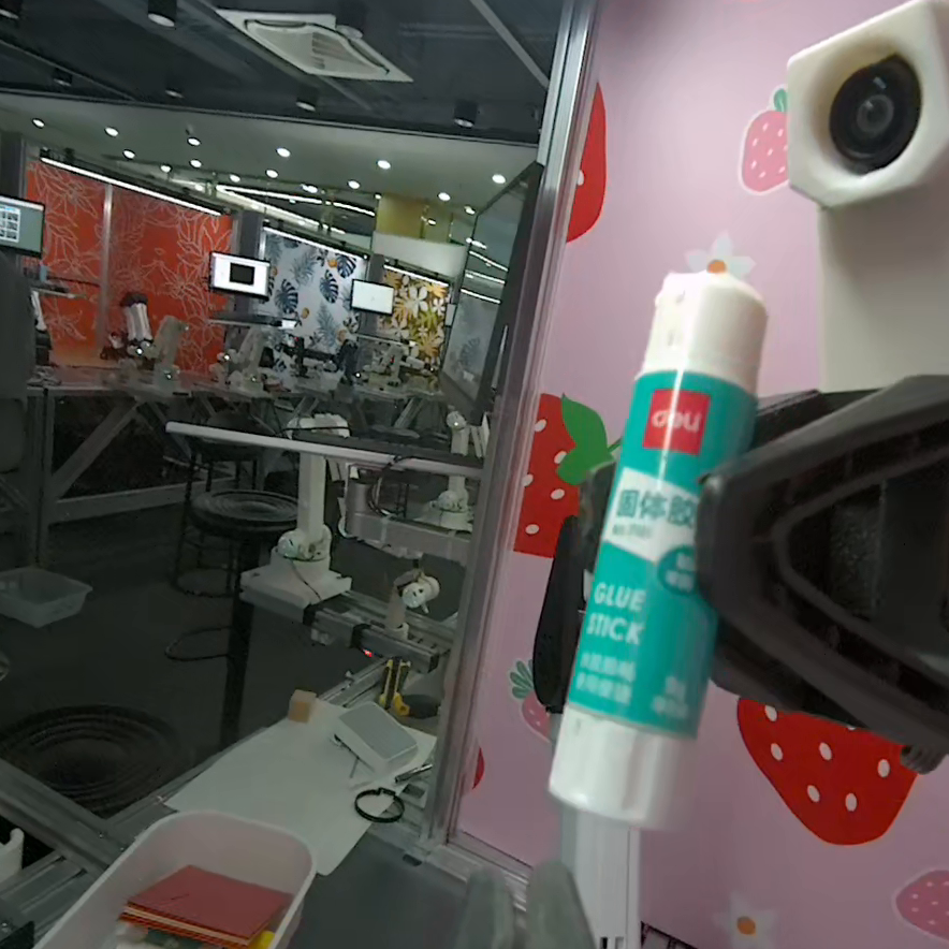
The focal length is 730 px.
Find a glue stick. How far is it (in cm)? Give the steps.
Position in the image: (651, 559)
Opposite edges: (613, 819), (710, 273)
Span in the image = sqrt((710 - 613)^2 + (819 - 273)^2) = 555 px
Real span ≈ 8.2 cm
Depth = focal length * real span / span in the image = 730 * 8.2 / 555 = 10.8 cm
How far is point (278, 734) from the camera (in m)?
0.917
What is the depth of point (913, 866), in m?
0.637
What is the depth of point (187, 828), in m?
0.640
